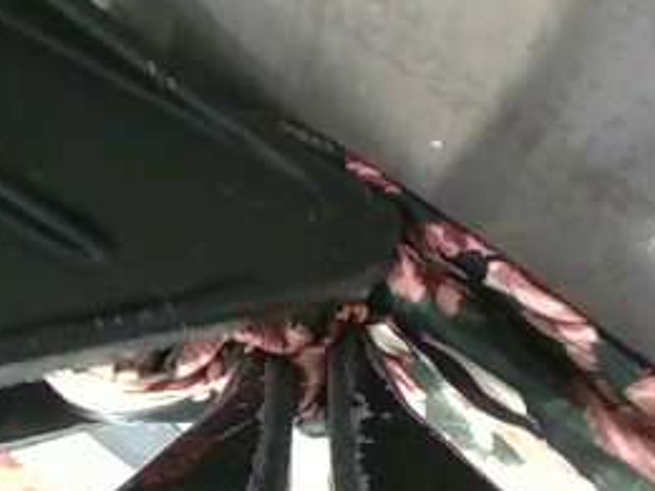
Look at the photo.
The vector from the surface at x=348, y=21 to the surface at x=96, y=245 has a length of 0.04m.
The vector from the surface at x=502, y=416 to the surface at x=46, y=74 has a length of 0.07m.
The vector from the surface at x=608, y=376 to the surface at x=620, y=180 has a length of 0.04m.
Of the surface at x=608, y=376 and the surface at x=620, y=180, the more remote from the camera is the surface at x=608, y=376.
From where the picture was taken, the surface at x=96, y=245 is about 0.11m away.
